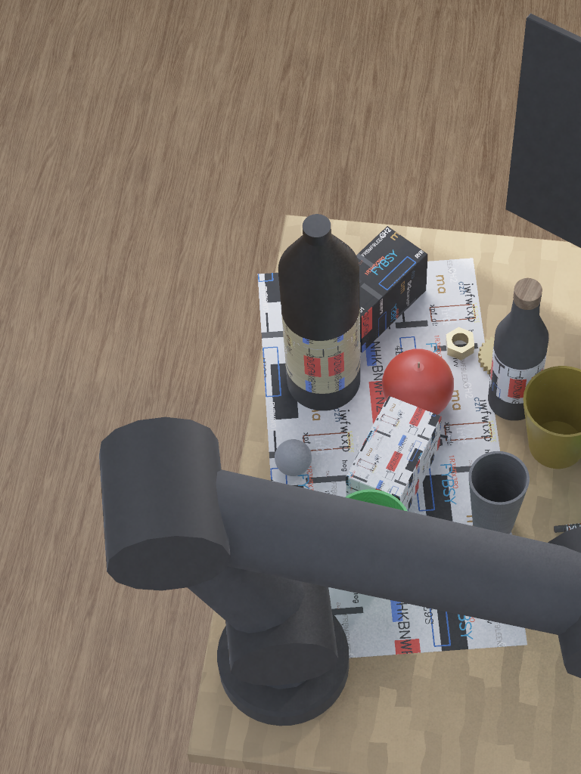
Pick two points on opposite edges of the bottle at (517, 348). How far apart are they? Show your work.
True size ~ 5.9 cm
Edges: (493, 345), (546, 353)
Size in the image = sqrt((546 - 493)**2 + (353 - 345)**2) = 54 px
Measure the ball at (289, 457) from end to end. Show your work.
True size ~ 4.1 cm
Edges: (274, 457), (311, 457)
Size in the image = 311 - 274 = 37 px
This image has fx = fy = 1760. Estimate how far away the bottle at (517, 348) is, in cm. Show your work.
Distance = focal length * true size / size in the image = 1760 * 5.9 / 54 = 192.3 cm
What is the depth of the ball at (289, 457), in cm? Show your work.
Distance = focal length * true size / size in the image = 1760 * 4.1 / 37 = 195.0 cm
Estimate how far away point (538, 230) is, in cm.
314.7
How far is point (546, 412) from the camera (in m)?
2.040
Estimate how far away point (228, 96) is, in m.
3.334
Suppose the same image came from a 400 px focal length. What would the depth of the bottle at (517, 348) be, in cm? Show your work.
Distance = focal length * true size / size in the image = 400 * 5.9 / 54 = 43.7 cm
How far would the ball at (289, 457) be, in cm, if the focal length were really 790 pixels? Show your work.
Distance = focal length * true size / size in the image = 790 * 4.1 / 37 = 87.5 cm
